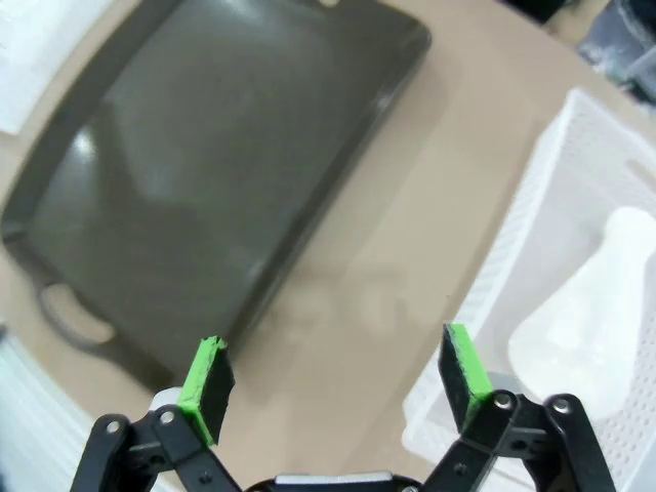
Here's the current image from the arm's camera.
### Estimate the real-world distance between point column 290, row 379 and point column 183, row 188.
Taking depth into account, point column 290, row 379 and point column 183, row 188 are 17.8 cm apart.

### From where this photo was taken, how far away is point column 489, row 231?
Point column 489, row 231 appears at a camera distance of 28.5 cm.

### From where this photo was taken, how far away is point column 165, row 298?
The estimated depth of point column 165, row 298 from the camera is 28.4 cm.

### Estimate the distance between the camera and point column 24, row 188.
By my estimate, point column 24, row 188 is 27.4 cm from the camera.

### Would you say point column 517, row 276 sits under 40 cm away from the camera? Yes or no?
Yes

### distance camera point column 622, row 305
By my estimate, point column 622, row 305 is 24.7 cm from the camera.

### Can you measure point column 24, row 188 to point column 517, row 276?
The vector from point column 24, row 188 to point column 517, row 276 has a length of 46.5 cm.

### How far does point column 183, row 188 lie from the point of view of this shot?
The range from the camera to point column 183, row 188 is 29.0 cm.

